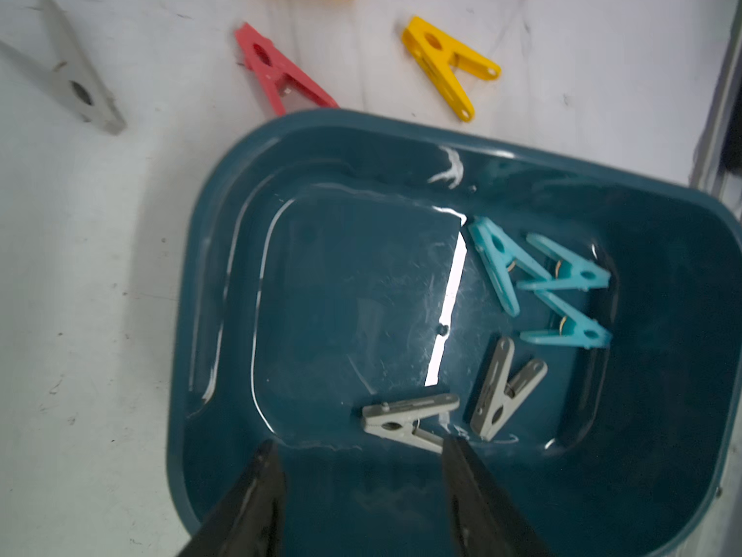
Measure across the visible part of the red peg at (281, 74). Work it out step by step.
Real span ≈ 1.9 cm
Edges: (264, 93), (292, 63)
Apparent span = sqrt((292 - 264)^2 + (93 - 63)^2) = 41 px
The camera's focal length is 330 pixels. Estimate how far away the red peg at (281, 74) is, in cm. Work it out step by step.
Distance from the camera = focal length * real span / apparent span = 330 * 1.9 / 41 = 15.3 cm
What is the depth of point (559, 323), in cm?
19.8
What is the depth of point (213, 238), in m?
0.111
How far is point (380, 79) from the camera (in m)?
0.172
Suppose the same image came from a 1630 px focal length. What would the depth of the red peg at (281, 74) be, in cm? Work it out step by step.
Distance from the camera = focal length * real span / apparent span = 1630 * 1.9 / 41 = 75.5 cm
